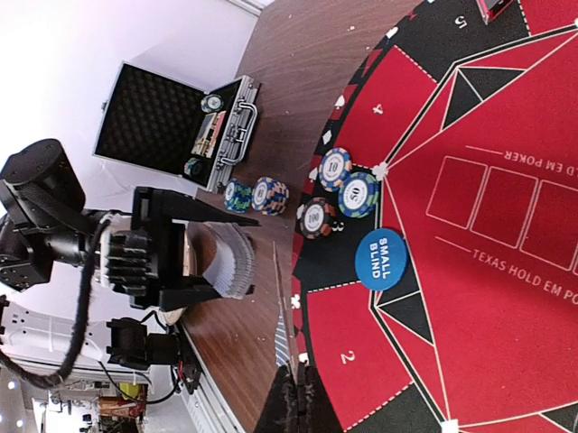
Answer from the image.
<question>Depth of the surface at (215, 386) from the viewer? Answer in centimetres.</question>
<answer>40.6 cm</answer>
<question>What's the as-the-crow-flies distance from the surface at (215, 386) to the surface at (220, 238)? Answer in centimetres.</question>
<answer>32.1 cm</answer>
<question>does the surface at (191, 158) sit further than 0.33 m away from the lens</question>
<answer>yes</answer>
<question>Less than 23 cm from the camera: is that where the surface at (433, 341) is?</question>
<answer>yes</answer>
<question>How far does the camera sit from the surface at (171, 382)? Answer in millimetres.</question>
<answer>553 mm</answer>
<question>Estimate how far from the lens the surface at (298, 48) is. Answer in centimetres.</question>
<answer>41.6 cm</answer>
